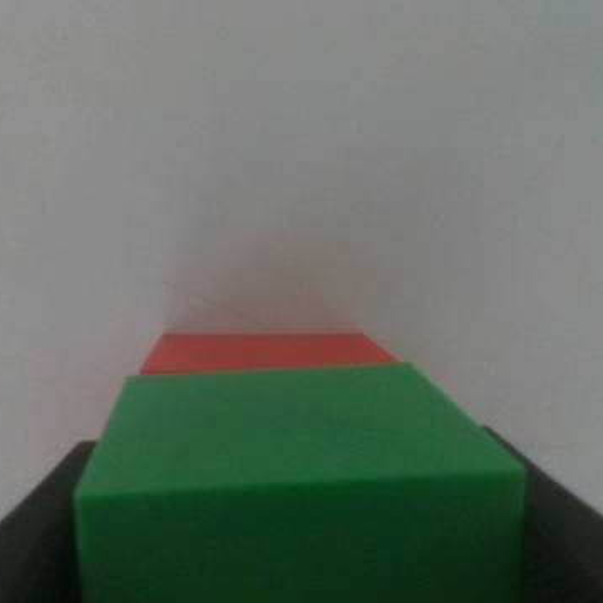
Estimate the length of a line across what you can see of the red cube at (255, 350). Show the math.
Actual span ≈ 5.5 cm
Edge pixels: (149, 354), (378, 346)
Span in the image = √((378 − 149)² + (354 − 346)²) = 229 px
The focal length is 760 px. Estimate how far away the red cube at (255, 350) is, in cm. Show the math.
Depth = focal length × actual span ÷ span in the image = 760 × 5.5 ÷ 229 = 18.3 cm
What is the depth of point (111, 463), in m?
0.10
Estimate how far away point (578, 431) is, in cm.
19.2
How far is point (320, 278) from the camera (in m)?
0.19
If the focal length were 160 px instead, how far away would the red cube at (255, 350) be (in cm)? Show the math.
Depth = focal length × actual span ÷ span in the image = 160 × 5.5 ÷ 229 = 3.8 cm
